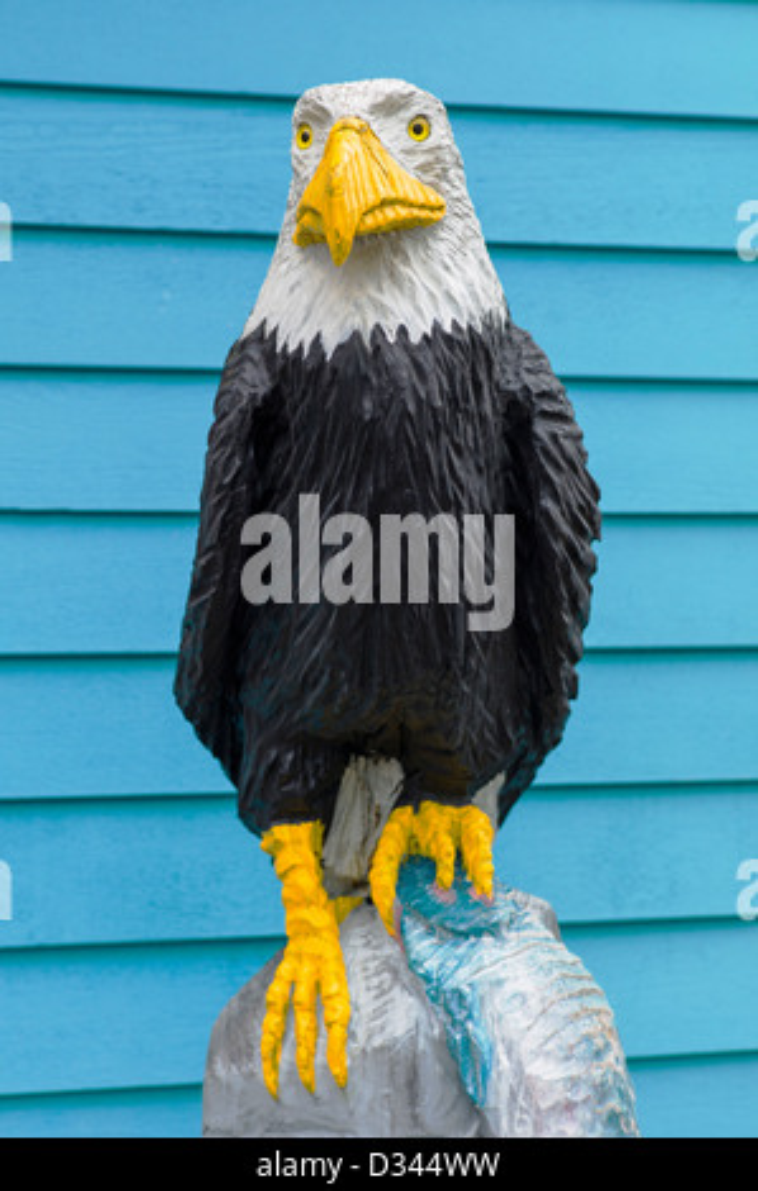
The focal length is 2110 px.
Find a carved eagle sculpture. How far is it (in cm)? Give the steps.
Position in the image: (373, 444)
Edges: (343, 1083), (404, 87)
Apparent span = sqrt((404 - 343)**2 + (1083 - 87)**2) = 998 px
True span ~ 74.0 cm
Distance from the camera = focal length * true span / apparent span = 2110 * 74.0 / 998 = 156.5 cm
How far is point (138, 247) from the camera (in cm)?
197.8
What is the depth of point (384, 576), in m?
1.528
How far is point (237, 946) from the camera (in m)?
2.006
